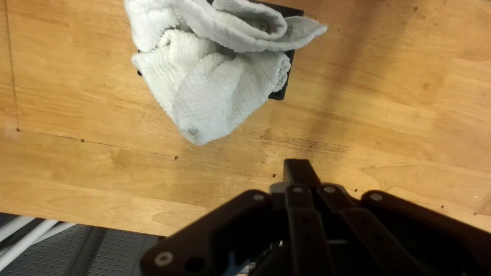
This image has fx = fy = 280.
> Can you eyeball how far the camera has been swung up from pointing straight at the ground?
Roughly 22 deg
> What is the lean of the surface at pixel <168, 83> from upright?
Roughly 60 deg
